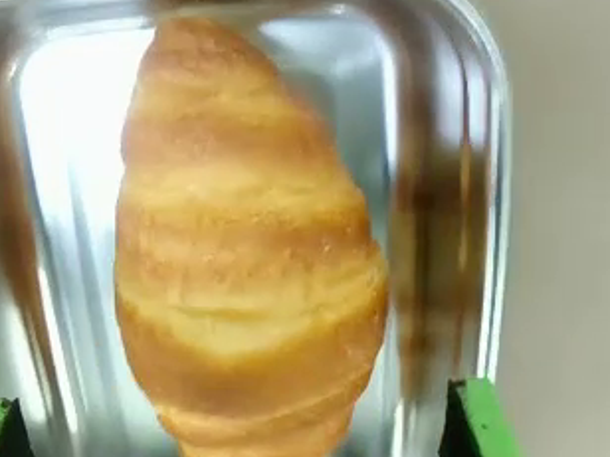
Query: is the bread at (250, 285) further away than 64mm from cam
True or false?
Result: true
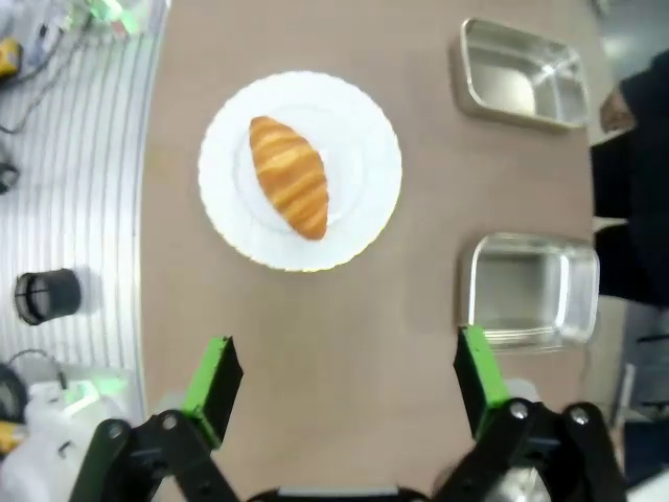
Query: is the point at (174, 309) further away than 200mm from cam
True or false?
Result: true
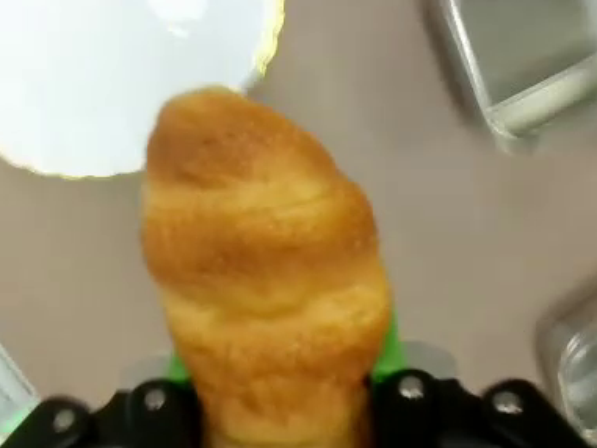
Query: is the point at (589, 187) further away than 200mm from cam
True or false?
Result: true
